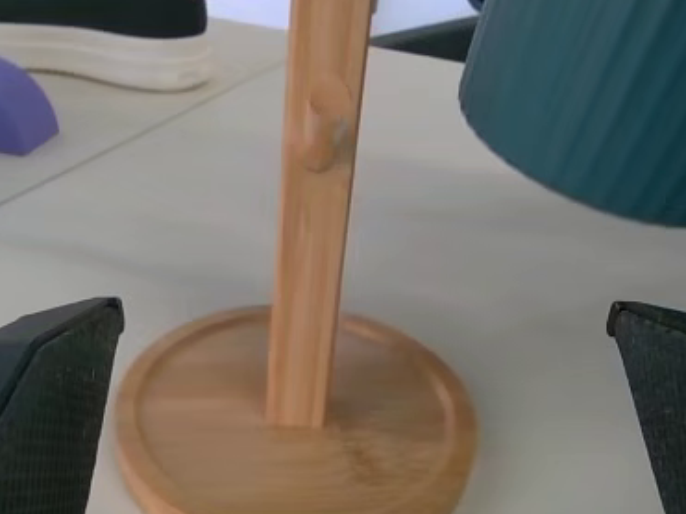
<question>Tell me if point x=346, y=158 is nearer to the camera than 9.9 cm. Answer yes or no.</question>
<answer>No.</answer>
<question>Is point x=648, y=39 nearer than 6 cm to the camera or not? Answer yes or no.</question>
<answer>No.</answer>
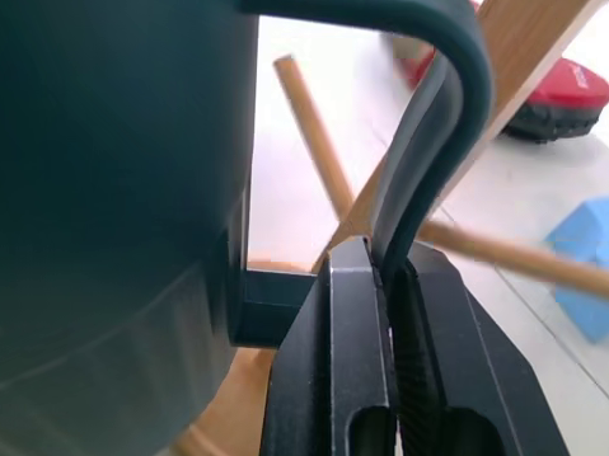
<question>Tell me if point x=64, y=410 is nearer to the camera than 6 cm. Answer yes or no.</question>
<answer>No.</answer>
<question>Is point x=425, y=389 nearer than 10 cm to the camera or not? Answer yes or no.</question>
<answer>Yes.</answer>
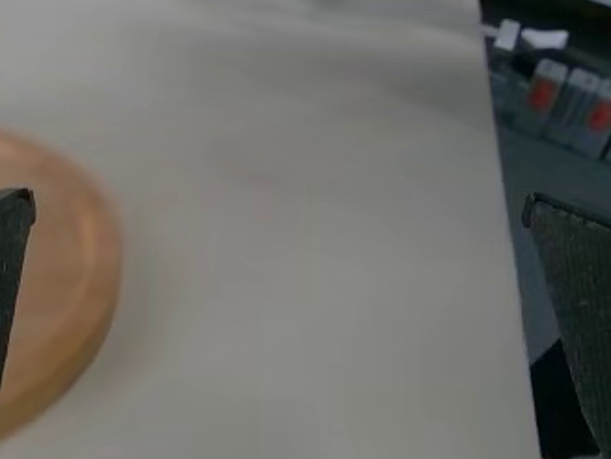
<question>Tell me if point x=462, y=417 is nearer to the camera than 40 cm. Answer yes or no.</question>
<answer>Yes.</answer>
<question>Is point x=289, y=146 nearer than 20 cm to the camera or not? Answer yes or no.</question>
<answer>No.</answer>
